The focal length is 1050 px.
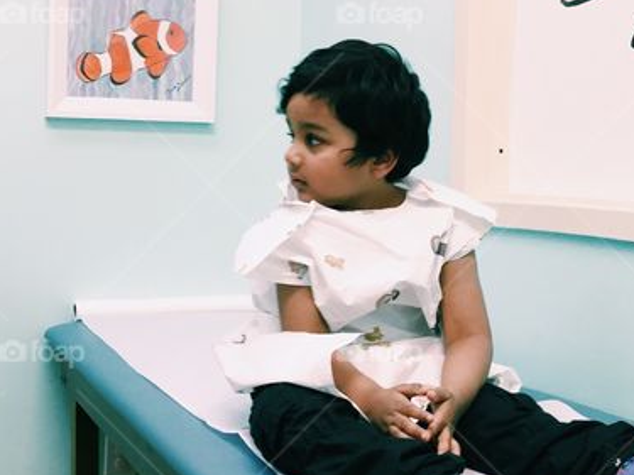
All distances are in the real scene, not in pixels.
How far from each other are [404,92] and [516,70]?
489 mm

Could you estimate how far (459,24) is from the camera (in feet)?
6.74

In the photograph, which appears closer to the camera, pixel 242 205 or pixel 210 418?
pixel 210 418

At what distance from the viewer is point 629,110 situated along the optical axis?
1661mm

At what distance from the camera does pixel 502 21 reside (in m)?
1.97

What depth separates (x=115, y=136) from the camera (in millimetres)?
2526

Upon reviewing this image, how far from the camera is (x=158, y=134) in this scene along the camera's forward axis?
2567mm

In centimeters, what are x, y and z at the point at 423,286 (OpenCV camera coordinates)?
(15, 7, 147)

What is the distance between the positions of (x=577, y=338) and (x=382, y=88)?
0.56 m

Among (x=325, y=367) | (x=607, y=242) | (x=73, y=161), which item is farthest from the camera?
(x=73, y=161)

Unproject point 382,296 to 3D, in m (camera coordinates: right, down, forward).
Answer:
(0.09, 0.08, 1.46)

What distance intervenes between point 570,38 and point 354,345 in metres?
0.70

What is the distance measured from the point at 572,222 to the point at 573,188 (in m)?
0.08

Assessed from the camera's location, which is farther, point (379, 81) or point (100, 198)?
point (100, 198)

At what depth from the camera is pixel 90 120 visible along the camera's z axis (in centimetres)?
250

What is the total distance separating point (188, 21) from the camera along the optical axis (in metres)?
2.57

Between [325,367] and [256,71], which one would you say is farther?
[256,71]

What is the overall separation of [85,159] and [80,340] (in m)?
0.51

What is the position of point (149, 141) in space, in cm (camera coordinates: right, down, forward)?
(-40, -23, 256)

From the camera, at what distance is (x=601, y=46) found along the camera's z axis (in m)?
1.72

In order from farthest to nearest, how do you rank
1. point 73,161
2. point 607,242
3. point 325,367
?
point 73,161
point 607,242
point 325,367

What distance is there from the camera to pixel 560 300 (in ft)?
5.84

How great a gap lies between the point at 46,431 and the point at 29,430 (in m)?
0.04
